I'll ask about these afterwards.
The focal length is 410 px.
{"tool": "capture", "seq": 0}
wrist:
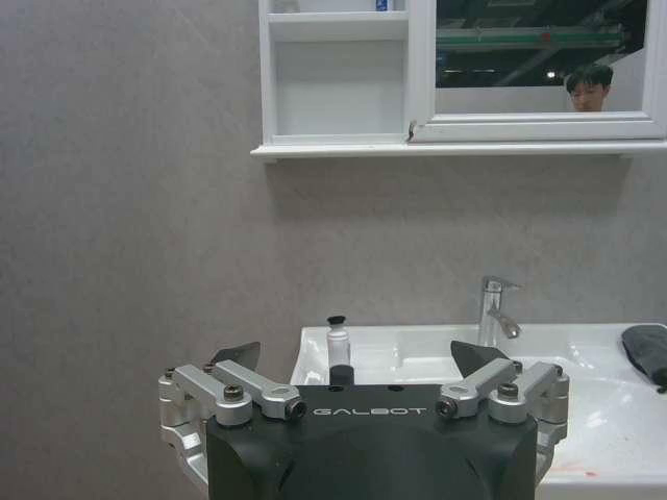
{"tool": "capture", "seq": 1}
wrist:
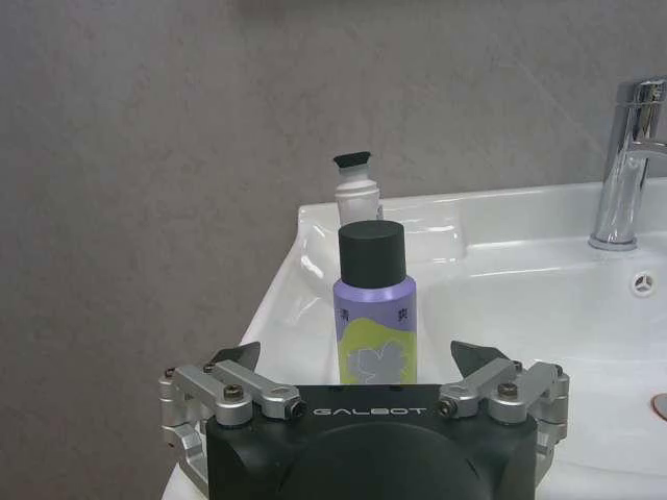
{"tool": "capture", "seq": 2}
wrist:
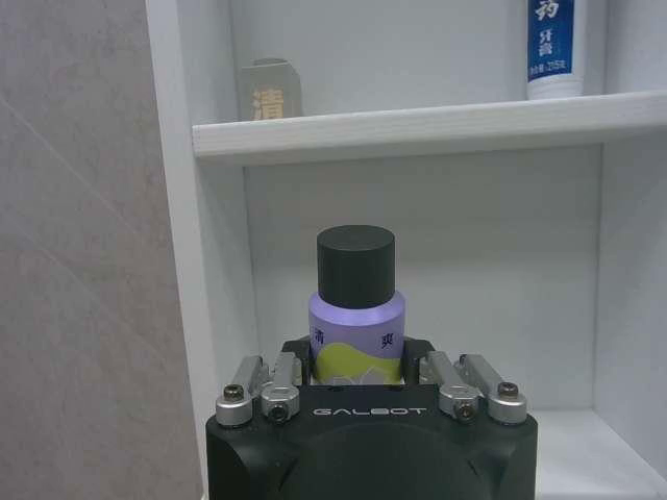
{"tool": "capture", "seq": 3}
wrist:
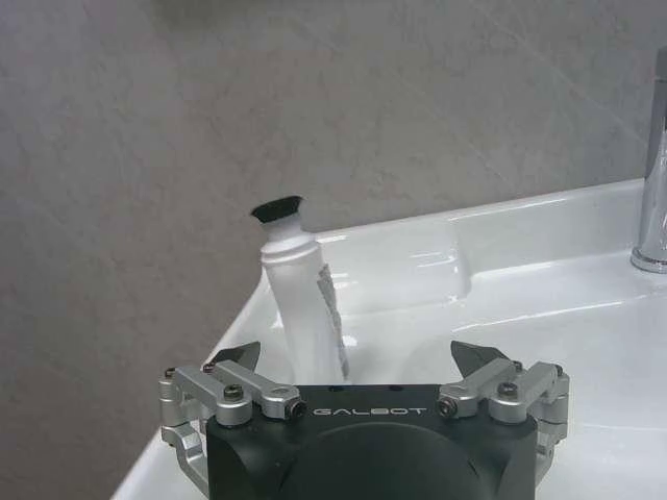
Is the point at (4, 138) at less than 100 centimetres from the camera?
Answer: Yes.
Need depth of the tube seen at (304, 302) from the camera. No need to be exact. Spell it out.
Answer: Twenty-six centimetres.
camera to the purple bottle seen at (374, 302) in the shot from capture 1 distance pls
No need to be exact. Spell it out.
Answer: Twenty centimetres.
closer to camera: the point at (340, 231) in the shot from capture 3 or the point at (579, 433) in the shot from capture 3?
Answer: The point at (579, 433) in the shot from capture 3.
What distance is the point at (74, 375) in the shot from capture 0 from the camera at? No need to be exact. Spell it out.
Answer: Ninety-three centimetres.
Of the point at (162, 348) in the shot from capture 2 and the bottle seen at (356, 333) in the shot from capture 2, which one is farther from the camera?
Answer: The point at (162, 348) in the shot from capture 2.
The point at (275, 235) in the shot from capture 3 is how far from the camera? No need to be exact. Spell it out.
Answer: Twenty-five centimetres.
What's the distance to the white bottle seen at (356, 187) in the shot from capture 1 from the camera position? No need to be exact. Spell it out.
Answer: Thirty-five centimetres.
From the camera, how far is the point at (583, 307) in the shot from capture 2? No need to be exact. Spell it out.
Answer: Thirty centimetres.
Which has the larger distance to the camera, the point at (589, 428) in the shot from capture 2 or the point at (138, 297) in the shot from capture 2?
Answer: The point at (138, 297) in the shot from capture 2.
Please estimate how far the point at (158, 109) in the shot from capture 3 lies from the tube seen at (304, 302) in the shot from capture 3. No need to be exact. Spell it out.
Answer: Thirty-one centimetres.
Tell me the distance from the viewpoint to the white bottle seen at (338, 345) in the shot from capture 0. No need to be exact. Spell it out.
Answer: Sixty-nine centimetres.
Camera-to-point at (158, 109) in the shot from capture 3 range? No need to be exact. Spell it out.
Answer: Forty-four centimetres.
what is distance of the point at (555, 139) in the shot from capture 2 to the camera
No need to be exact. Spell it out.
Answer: Twenty-four centimetres.
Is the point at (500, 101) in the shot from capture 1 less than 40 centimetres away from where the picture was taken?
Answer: No.
